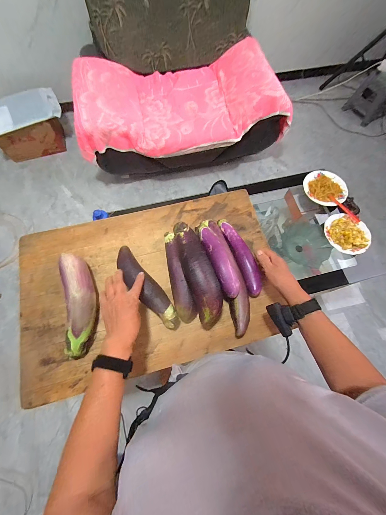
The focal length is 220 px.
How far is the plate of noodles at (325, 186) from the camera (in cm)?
104.8
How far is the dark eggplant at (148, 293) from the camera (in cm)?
53.3
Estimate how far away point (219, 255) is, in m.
0.495
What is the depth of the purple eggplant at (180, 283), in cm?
53.7
